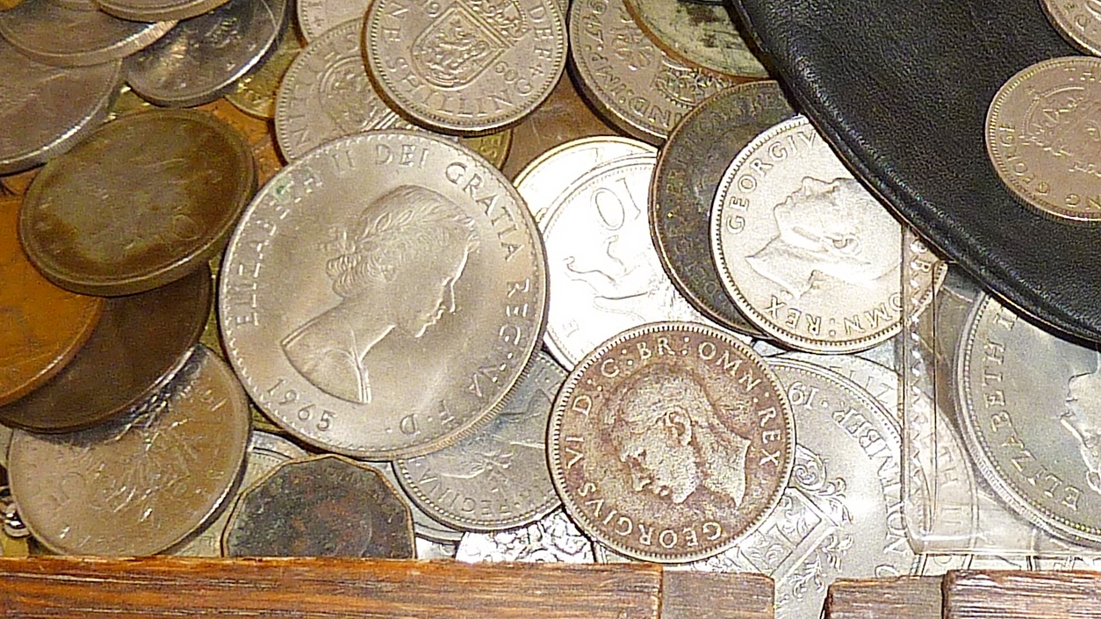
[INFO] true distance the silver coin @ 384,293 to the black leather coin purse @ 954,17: 75 millimeters.
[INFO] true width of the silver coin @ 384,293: 40 millimeters.
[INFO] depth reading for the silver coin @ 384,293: 282 millimeters.
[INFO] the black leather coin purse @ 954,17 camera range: 284 millimeters.
